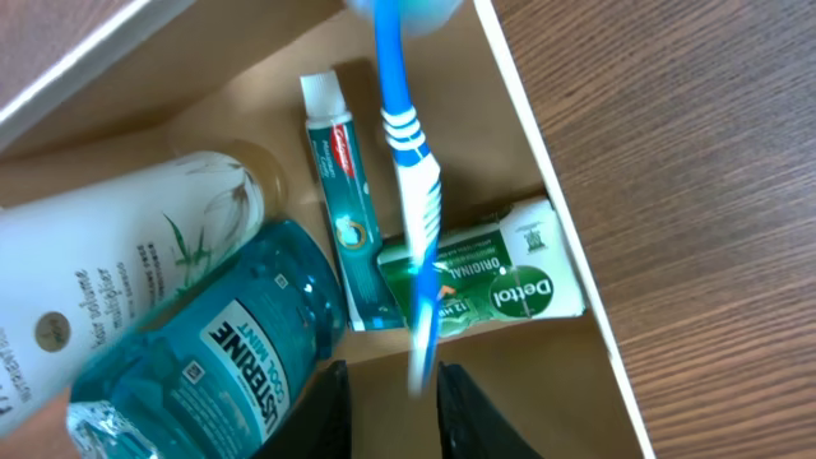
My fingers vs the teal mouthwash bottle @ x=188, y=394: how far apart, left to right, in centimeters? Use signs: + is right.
-7.0

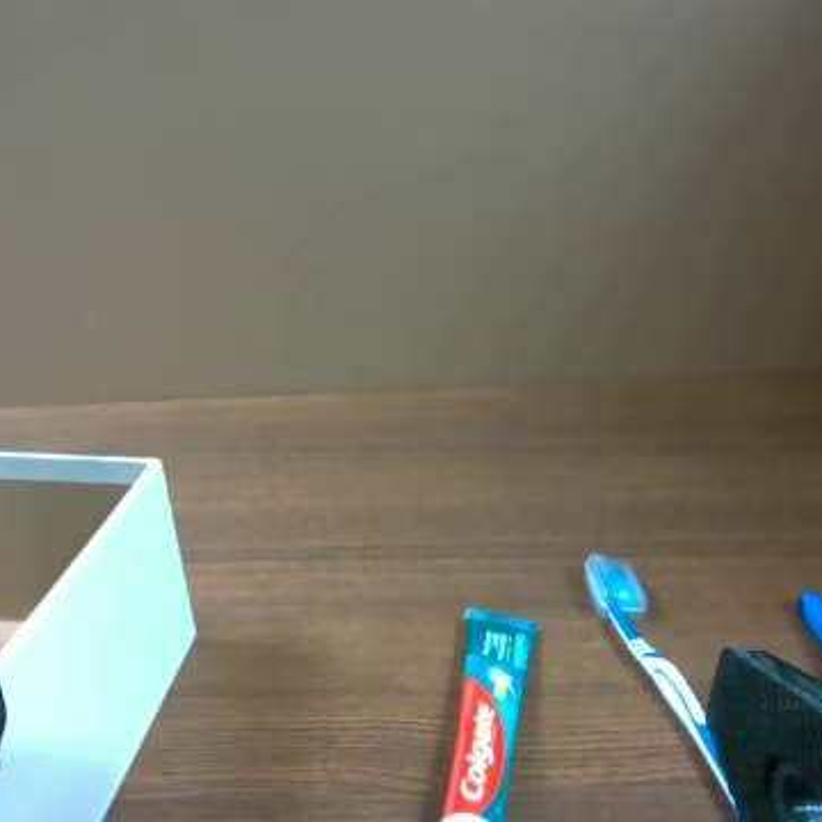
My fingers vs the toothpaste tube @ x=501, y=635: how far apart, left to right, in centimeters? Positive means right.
5.9

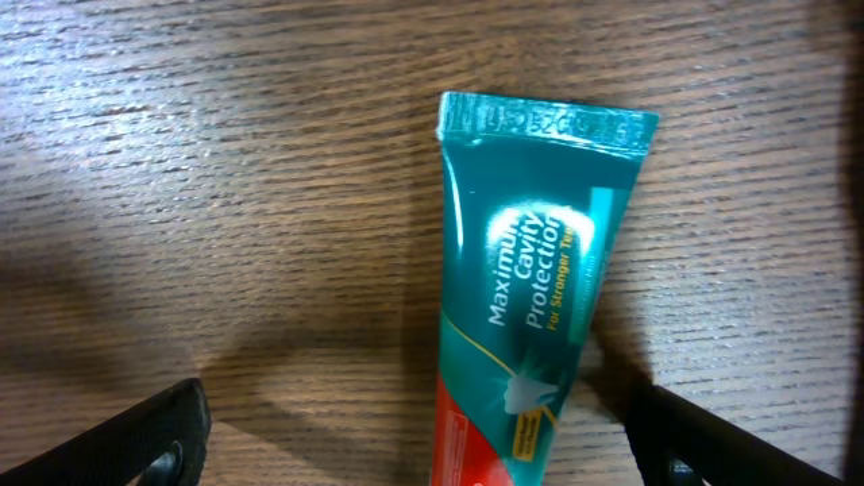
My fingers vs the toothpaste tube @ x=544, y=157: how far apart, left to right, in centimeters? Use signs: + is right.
1.9

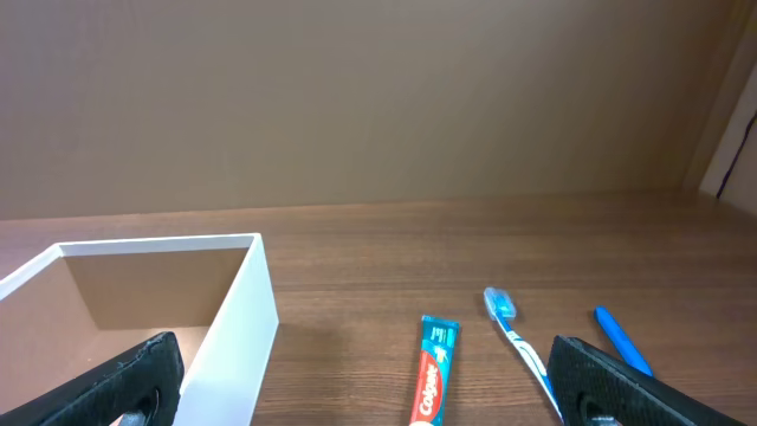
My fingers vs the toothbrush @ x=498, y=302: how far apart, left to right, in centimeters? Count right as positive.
12.0

